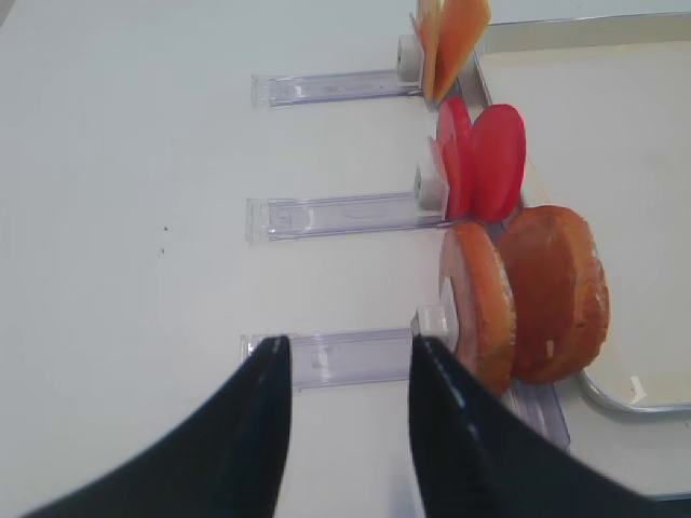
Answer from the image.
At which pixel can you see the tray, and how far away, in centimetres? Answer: (583, 118), 44.5 cm
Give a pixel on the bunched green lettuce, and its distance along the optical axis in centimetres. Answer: Not visible
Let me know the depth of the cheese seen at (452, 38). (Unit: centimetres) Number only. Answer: 42.3
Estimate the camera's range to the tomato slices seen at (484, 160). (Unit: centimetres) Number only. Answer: 35.0
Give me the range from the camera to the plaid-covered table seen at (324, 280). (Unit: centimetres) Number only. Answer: Not in this picture
